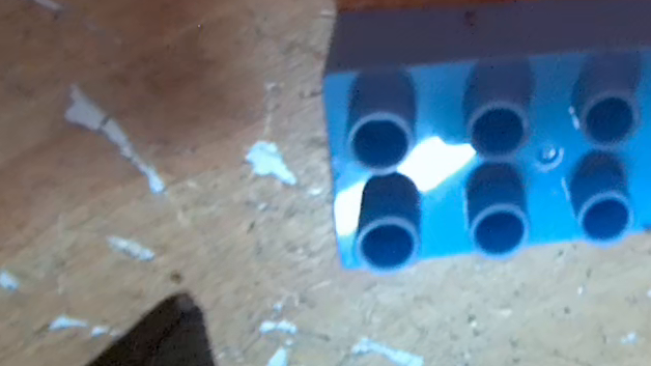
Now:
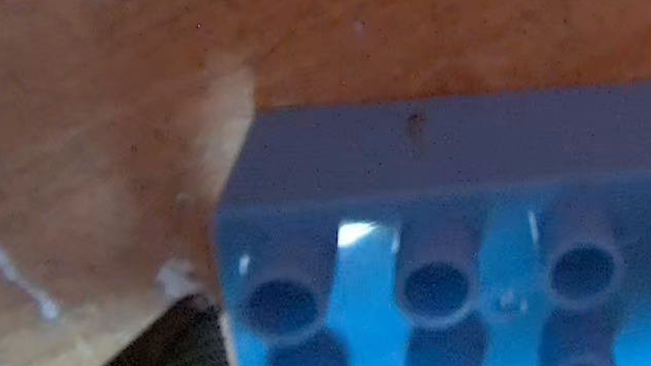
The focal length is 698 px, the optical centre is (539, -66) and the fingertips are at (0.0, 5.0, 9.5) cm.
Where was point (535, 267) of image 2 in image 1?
[571, 122]
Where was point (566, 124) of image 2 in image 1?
[588, 17]
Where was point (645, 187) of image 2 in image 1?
out of view
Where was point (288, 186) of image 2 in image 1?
[377, 56]
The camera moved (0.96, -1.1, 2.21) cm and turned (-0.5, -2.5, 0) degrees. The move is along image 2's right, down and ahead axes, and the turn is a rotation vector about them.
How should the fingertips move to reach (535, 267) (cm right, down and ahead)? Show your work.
Match in image 1: (571, 122)
Lens distortion: small
Without the rotation = (571, 122) rotated by (0.5, 2.5, 0) degrees = (601, 116)
Disparity in y = 116 - 267 = -151 px
Pixels from centre = 116 - (-66) = 182 px
Depth = (focal length * move down - pixels from centre * move ahead) / disparity = (698 * (-1.1) - 182 * 2.21) / (-151) = (-767.8 - 402.22) / (-151) = -1170.02 / (-151) = 7.7 cm
Right of the camera ≈ 0.0 cm
Down from the camera ≈ 3.5 cm
Offset = (right, down, depth) - fingertips = (0.0, 3.5, 7.7) - (0.0, 5.0, 9.5) = (0.0, -1.5, -1.8) cm
Is that point where the fingertips would close? no
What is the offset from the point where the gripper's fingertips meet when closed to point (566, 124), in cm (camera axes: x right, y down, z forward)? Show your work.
Match in image 1: (588, 17)
Lens distortion: small
Without the rotation = (588, 17) rotated by (0.5, 2.5, 0) degrees = (619, 11)
Disparity in y = 11 - 124 = -113 px
Pixels from centre = 11 - (-66) = 77 px
Depth = (focal length * move down - pixels from centre * move ahead) / disparity = (698 * (-1.1) - 77 * 2.21) / (-113) = (-767.8 - 170.17) / (-113) = -937.97 / (-113) = 8.3 cm
Right of the camera ≈ 0.3 cm
Down from the camera ≈ 2.1 cm
Offset = (right, down, depth) - fingertips = (0.3, 2.1, 8.3) - (0.0, 5.0, 9.5) = (0.3, -2.9, -1.2) cm
Is that point where the fingertips would close? no
